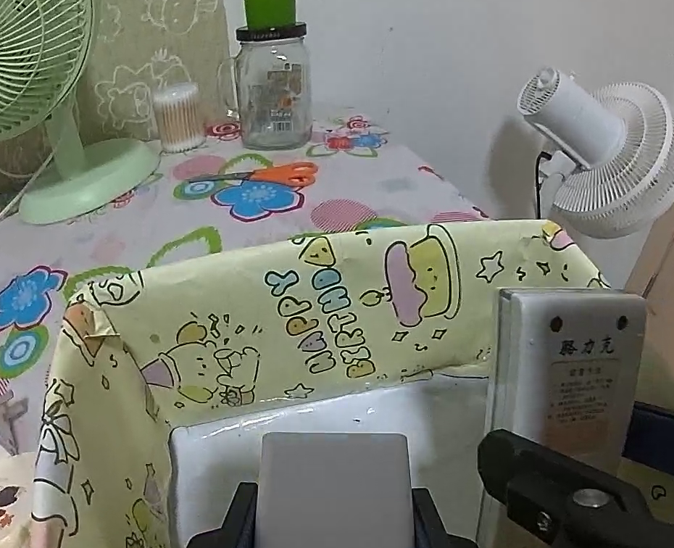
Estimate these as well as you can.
**Estimate how far from the lens pixel x=164, y=525 is. [centimeters] Digits only.**
14.2

**Please tell me the depth of pixel x=628, y=53 as seen from the camera. [centimeters] Digits only.**
69.9

**Is it the case that pixel x=260, y=378 is closer to the camera than pixel x=623, y=332? (yes/no)**
No

